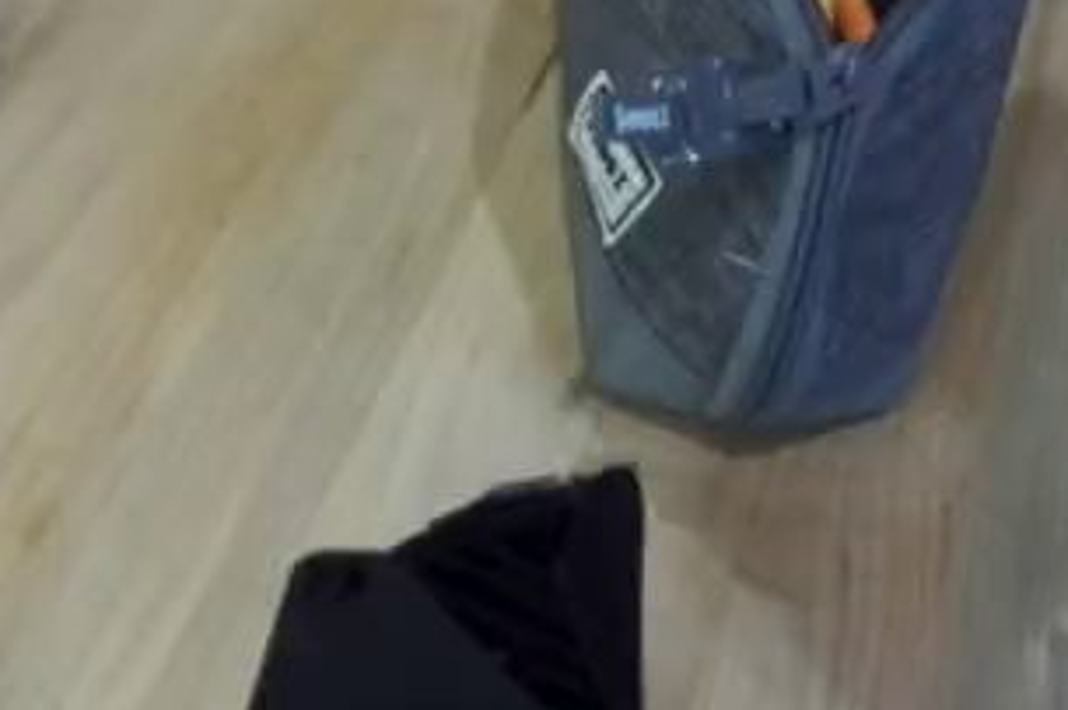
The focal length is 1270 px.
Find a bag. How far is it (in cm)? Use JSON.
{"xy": [779, 148], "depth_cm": 24.5}
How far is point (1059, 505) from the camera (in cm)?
29.5
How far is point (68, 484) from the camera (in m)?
0.28
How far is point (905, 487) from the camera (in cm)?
29.5
